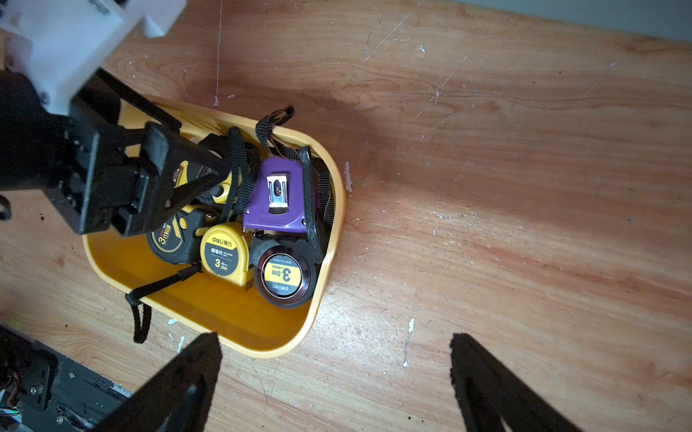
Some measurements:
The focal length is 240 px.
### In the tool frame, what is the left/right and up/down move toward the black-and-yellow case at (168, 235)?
Left: 167 mm, then down: 37 mm.

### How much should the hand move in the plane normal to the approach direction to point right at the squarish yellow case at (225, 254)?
Left: 108 mm, then down: 47 mm.

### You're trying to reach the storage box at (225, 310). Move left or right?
Left.

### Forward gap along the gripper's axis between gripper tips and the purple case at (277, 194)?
125 mm.

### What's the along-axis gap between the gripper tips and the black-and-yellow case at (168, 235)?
136 mm.

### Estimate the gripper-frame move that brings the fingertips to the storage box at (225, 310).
Left: 103 mm, then down: 83 mm, then forward: 92 mm.

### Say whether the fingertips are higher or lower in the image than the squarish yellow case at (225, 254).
Lower.

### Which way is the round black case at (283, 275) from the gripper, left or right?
Left.

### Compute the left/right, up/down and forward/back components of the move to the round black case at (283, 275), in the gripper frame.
Left: 47 mm, then down: 44 mm, then forward: 92 mm.

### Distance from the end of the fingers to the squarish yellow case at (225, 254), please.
169 mm.

